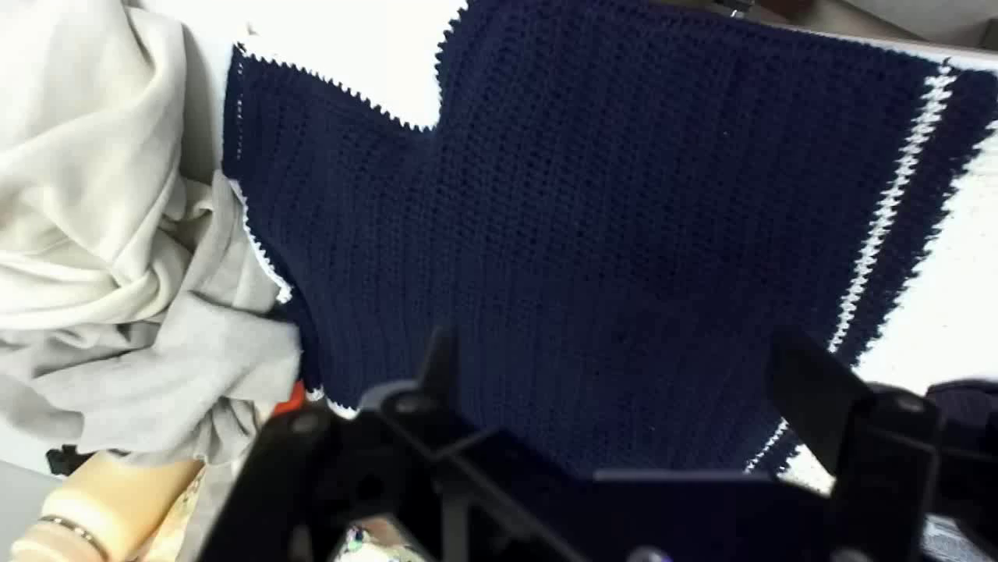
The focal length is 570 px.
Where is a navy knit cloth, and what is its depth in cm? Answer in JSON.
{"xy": [628, 208], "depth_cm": 40.5}
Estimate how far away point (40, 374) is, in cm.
49.1
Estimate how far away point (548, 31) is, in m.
0.38
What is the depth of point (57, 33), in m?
0.41
